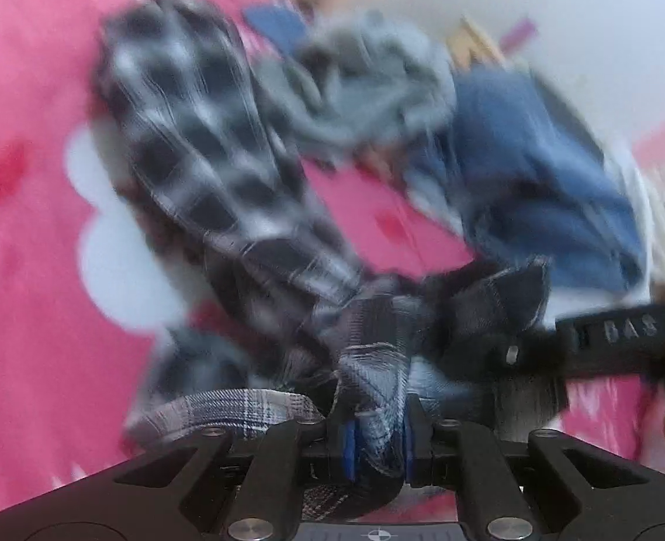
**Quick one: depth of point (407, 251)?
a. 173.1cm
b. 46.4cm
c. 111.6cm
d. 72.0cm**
b. 46.4cm

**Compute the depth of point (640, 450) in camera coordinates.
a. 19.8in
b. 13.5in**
a. 19.8in

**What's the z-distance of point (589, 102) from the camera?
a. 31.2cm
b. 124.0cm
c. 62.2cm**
b. 124.0cm

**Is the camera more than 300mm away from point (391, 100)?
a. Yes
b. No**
a. Yes

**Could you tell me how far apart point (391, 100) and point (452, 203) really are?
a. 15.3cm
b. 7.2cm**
a. 15.3cm

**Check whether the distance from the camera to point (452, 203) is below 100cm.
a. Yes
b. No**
a. Yes

